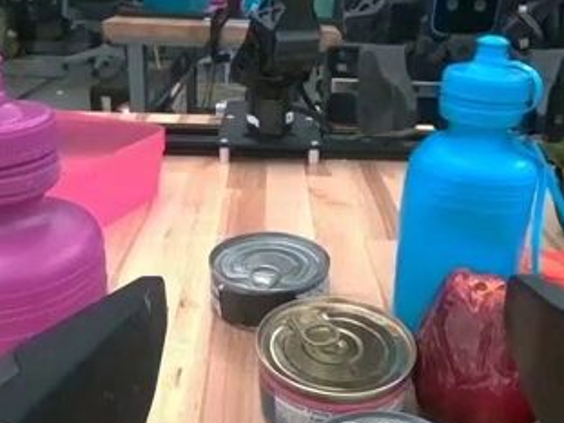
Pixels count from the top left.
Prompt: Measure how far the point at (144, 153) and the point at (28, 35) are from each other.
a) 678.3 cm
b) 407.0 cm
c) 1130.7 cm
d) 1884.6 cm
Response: b

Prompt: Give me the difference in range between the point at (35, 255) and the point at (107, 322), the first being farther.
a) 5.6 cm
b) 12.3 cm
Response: b

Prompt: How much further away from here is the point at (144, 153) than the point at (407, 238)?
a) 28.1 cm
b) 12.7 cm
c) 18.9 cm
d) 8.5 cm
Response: c

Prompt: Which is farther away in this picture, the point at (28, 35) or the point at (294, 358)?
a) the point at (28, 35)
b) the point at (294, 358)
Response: a

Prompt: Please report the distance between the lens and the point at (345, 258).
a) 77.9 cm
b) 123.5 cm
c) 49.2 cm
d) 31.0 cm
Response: c

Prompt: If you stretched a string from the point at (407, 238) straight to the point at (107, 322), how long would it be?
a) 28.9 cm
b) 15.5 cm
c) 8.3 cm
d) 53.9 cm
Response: a

